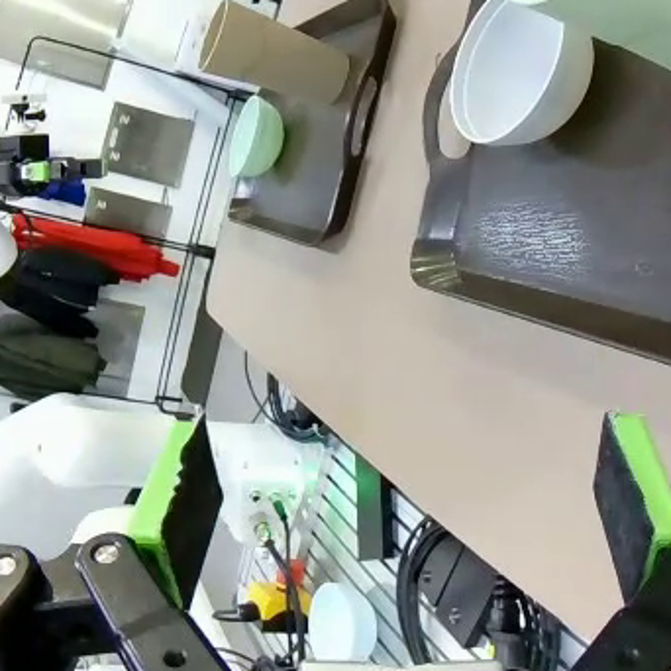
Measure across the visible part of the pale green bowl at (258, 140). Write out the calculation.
Physical size ≈ 10.1 cm
Opposite edges: (246, 177), (268, 104)
Apparent size = √((268 − 246)² + (177 − 104)²) = 76 px
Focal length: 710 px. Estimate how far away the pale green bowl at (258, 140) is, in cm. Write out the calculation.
Distance = focal length × physical size ÷ apparent size = 710 × 10.1 ÷ 76 = 94.4 cm
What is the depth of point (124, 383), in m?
4.350
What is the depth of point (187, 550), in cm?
12.2
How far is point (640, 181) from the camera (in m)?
0.382
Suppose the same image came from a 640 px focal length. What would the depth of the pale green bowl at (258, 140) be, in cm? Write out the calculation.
Distance = focal length × physical size ÷ apparent size = 640 × 10.1 ÷ 76 = 85.1 cm
